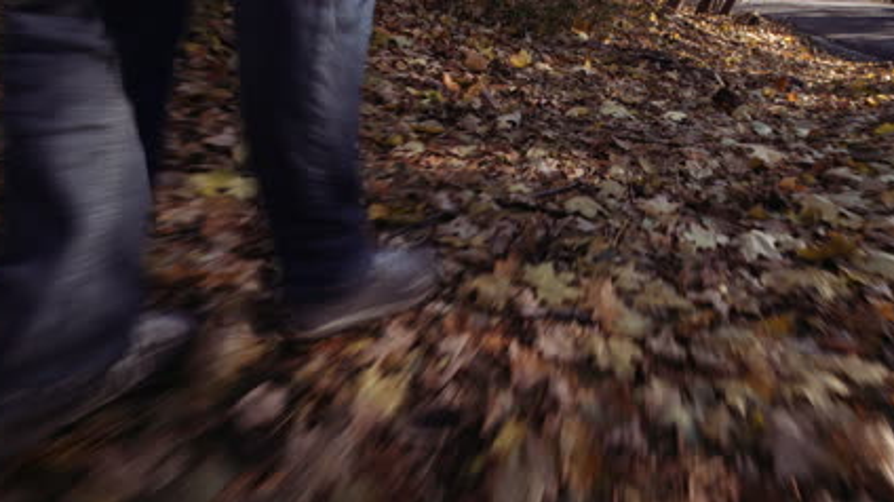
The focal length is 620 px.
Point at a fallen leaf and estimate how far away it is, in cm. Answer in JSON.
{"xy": [224, 184], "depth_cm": 117.8}
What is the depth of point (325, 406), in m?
0.69
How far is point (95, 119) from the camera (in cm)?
57.6
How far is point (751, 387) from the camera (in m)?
0.72
